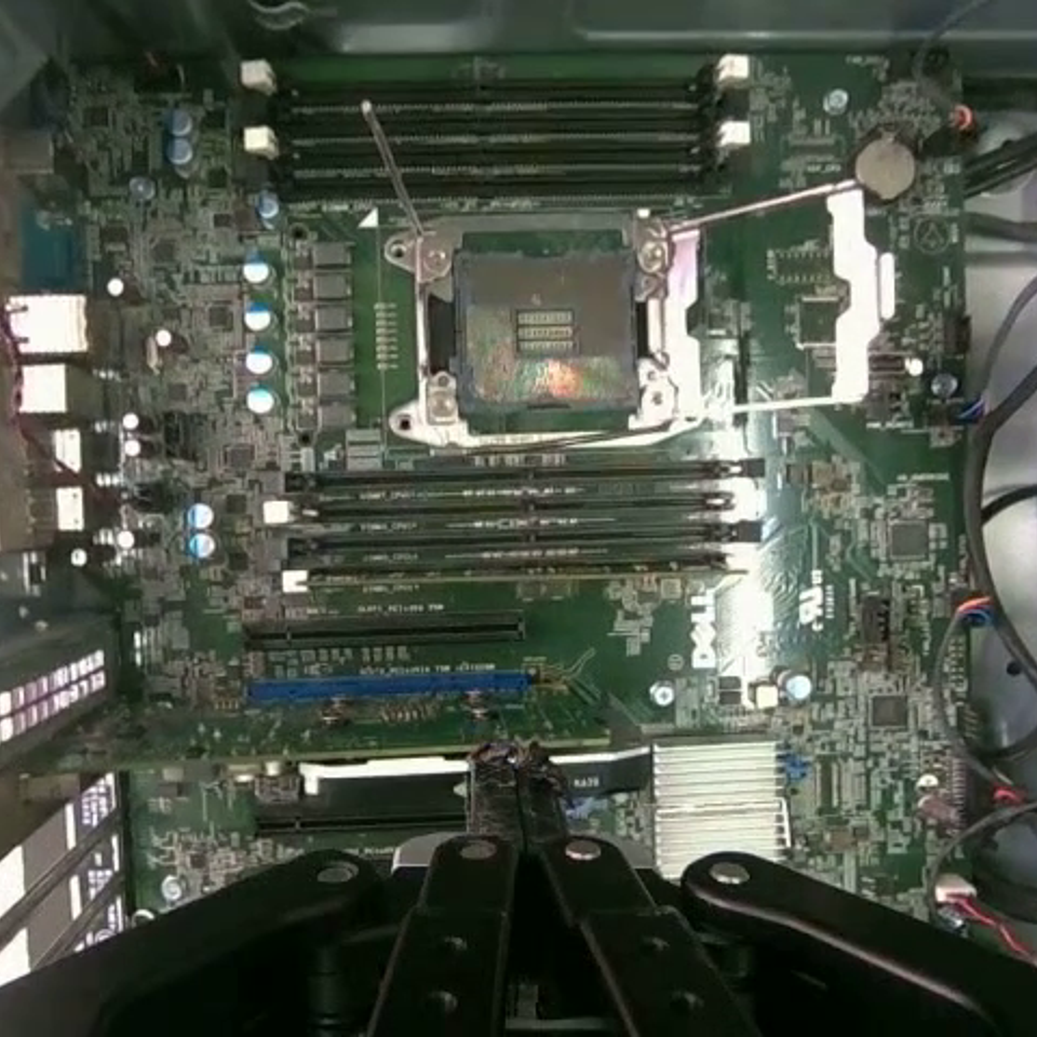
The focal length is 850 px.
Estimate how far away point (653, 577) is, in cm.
28.0
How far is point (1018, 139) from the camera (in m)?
0.295
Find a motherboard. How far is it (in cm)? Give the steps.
Location: (530, 376)
Edge pixels: (124, 482), (955, 482)
Span in the image = 955 - 124 = 831 px
Actual span ≈ 27.5 cm
Distance from the camera = focal length × actual span / span in the image = 850 × 27.5 / 831 = 28.1 cm
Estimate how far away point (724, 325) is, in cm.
27.9
